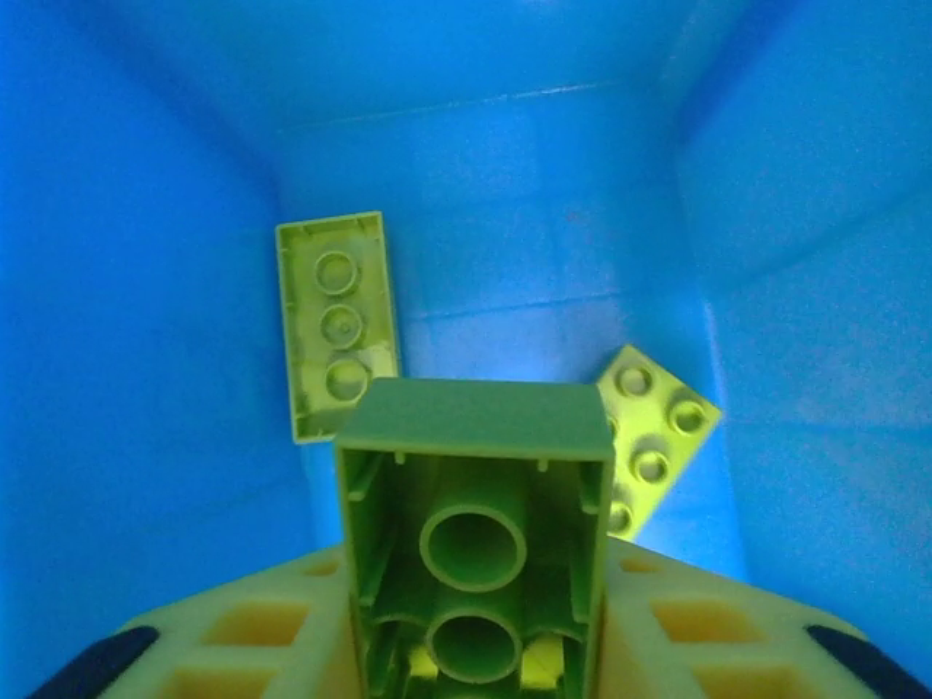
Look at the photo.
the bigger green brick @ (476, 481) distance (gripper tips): 1.1 in
